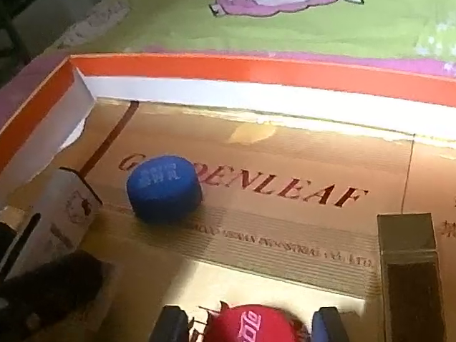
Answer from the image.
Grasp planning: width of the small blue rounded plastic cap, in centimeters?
2.9 centimetres.
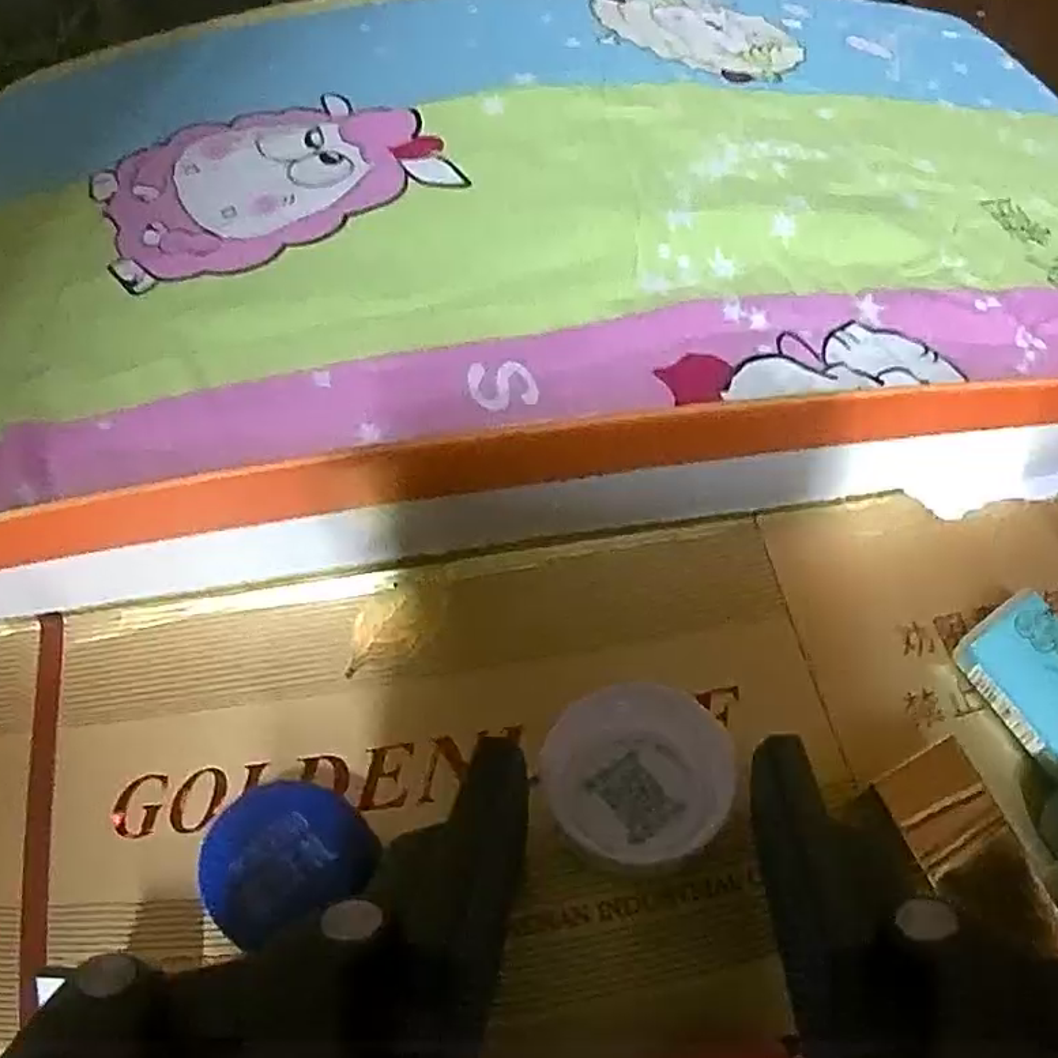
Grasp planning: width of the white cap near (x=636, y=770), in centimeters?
3.0 centimetres.
